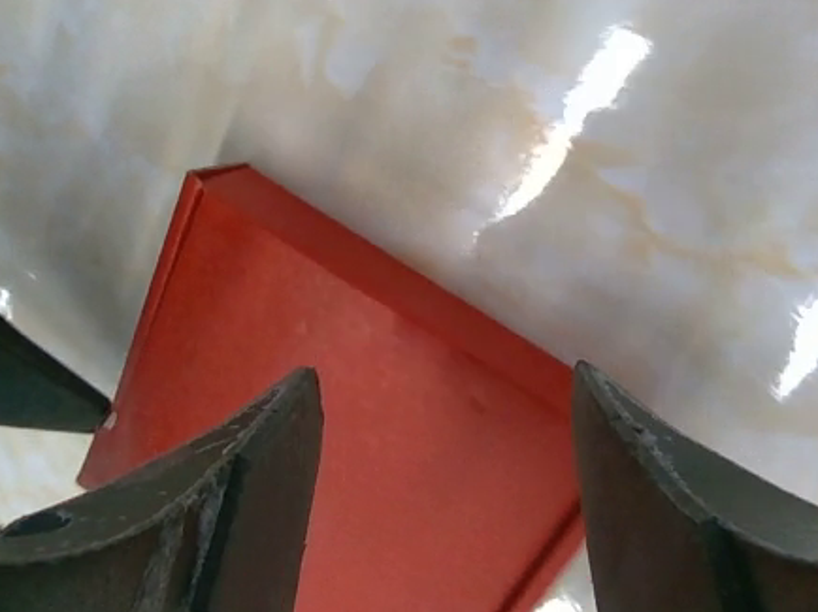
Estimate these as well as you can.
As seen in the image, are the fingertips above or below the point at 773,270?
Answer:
In the image, the fingertips are below the point at 773,270.
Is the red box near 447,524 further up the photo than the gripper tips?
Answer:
No.
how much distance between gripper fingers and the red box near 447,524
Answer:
The red box near 447,524 is 5.4 centimetres away.
